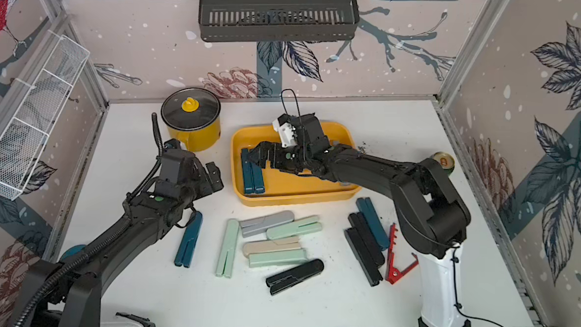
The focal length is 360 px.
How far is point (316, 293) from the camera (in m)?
0.834
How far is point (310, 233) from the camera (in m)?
0.921
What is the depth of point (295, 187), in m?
1.010
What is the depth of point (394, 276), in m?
0.833
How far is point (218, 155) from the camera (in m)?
1.093
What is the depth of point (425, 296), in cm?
63.8
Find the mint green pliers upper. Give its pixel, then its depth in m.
(313, 223), 0.923 m
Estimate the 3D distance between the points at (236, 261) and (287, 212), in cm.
18.6
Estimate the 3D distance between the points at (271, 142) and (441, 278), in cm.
45.7
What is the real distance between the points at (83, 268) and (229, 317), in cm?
46.0
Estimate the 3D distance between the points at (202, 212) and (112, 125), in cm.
46.5
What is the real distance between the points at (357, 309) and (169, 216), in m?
0.499
